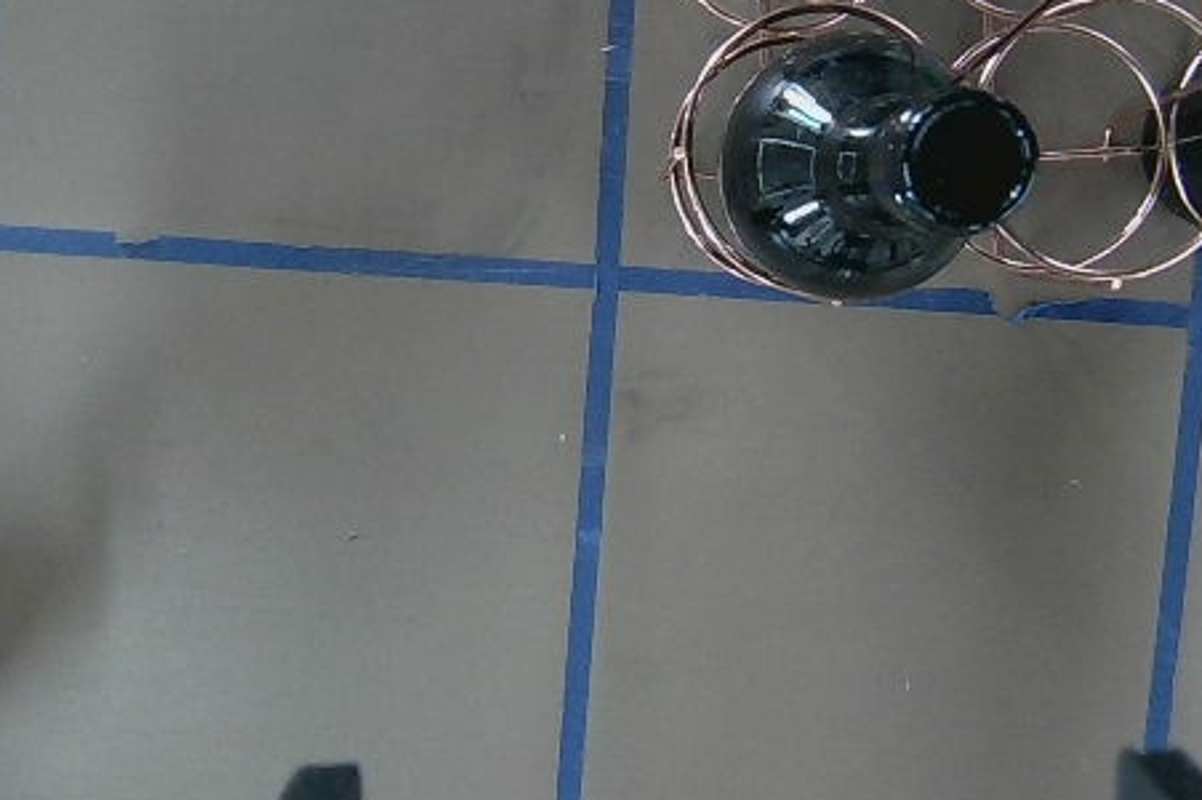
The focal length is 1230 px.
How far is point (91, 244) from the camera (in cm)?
47.5
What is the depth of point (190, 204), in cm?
47.5
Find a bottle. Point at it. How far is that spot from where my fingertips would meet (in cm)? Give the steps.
Where the fingertips would meet: at (734, 783), depth ≈ 16.0 cm
Bottle: at (862, 166), depth ≈ 28.0 cm
Ahead = object depth − fingertip depth = 28.0 − 16.0 = 12.0 cm
Right of the fingertips ≈ 3.7 cm
Down from the fingertips ≈ -9.5 cm
Straight-line distance = √(ahead² + right² + down²) = √(12.0² + 3.7² + (-9.5)²) = 15.7 cm
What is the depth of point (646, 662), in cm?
49.4
